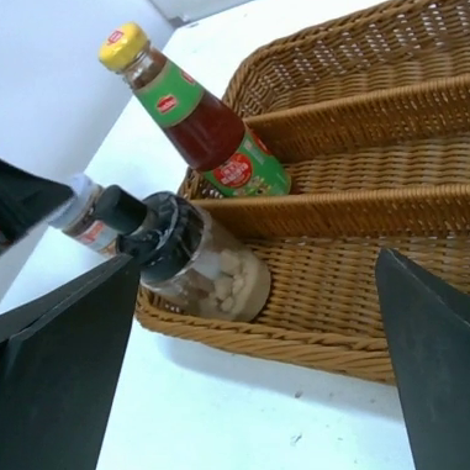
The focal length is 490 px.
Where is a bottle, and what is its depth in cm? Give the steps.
Pixel: (211, 137)
Edge pixels: (171, 141), (215, 98)
Size in the image = √((215 − 171)² + (141 − 98)²) = 62 px
Real size ≈ 4.3 cm
Distance = focal length × real size / size in the image = 490 × 4.3 / 62 = 34.0 cm
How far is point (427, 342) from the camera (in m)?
0.10
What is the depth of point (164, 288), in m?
0.32
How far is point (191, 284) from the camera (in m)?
0.32
